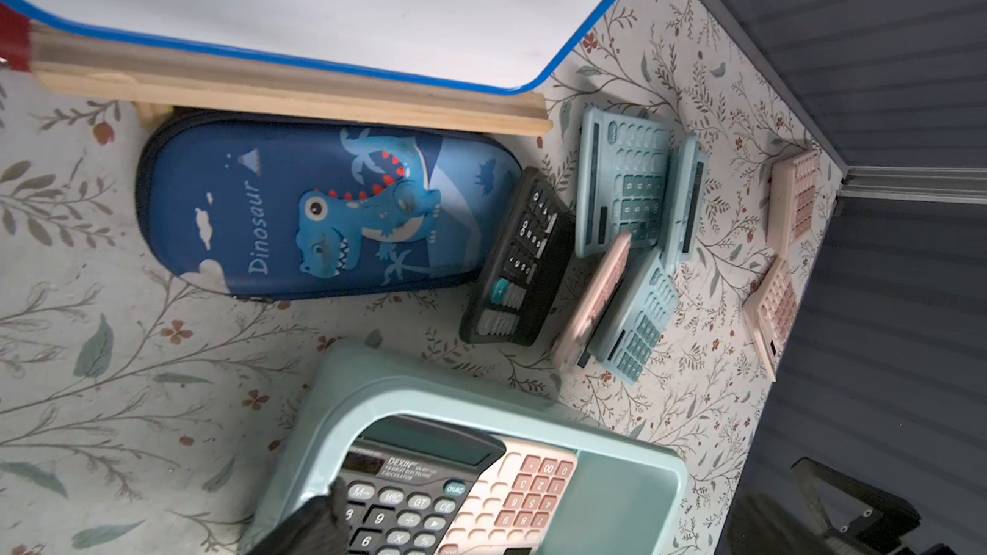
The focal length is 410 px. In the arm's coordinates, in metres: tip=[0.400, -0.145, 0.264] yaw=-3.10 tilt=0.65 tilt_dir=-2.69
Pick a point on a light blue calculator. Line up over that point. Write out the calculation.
Light blue calculator: at (625, 143)
Spot straight below the gripper: (342, 299)
Offset right in the picture ≈ 0.254 m
Offset up in the picture ≈ 0.103 m
Picture right, in the arm's axes = (cos(yaw), sin(yaw)) = (cos(-3.10), sin(-3.10)) = (-0.999, -0.042)
Picture up, in the arm's axes = (-sin(yaw), cos(yaw)) = (0.042, -0.999)
Move = offset right × picture right + offset up × picture up = 0.254 × (-0.999, -0.042) + 0.103 × (0.042, -0.999) = (-0.249, -0.114) m
Target = tip + move = (0.400, -0.145) + (-0.249, -0.114) = (0.151, -0.259) m
Length of the move = √((-0.249)² + (-0.114)²) = 0.274 m
Lined up already (within 0.02 m)? 0.274 ≥ 0.02, so no
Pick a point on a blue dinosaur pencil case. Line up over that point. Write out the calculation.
Blue dinosaur pencil case: at (283, 207)
Spot straight below the gripper: (342, 299)
Offset right in the picture ≈ -0.028 m
Offset up in the picture ≈ 0.057 m
Picture right, in the arm's axes = (cos(yaw), sin(yaw)) = (cos(-3.10), sin(-3.10)) = (-0.999, -0.042)
Picture up, in the arm's axes = (-sin(yaw), cos(yaw)) = (0.042, -0.999)
Move = offset right × picture right + offset up × picture up = -0.028 × (-0.999, -0.042) + 0.057 × (0.042, -0.999) = (0.030, -0.056) m
Target = tip + move = (0.400, -0.145) + (0.030, -0.056) = (0.430, -0.201) m
Length of the move = √(0.030² + (-0.056)²) = 0.064 m
Lined up already (within 0.02 m)? 0.064 ≥ 0.02, so no
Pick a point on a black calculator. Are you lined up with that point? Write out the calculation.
Black calculator: at (413, 464)
Spot straight below the gripper: (342, 299)
Offset right in the picture ≈ 0.027 m
Offset up in the picture ≈ -0.101 m
Picture right, in the arm's axes = (cos(yaw), sin(yaw)) = (cos(-3.10), sin(-3.10)) = (-0.999, -0.042)
Picture up, in the arm's axes = (-sin(yaw), cos(yaw)) = (0.042, -0.999)
Move = offset right × picture right + offset up × picture up = 0.027 × (-0.999, -0.042) + (-0.101) × (0.042, -0.999) = (-0.031, 0.100) m
Target = tip + move = (0.400, -0.145) + (-0.031, 0.100) = (0.369, -0.045) m
Length of the move = √((-0.031)² + 0.100²) = 0.105 m
Lined up (within 0.02 m)? 0.105 ≥ 0.02, so no
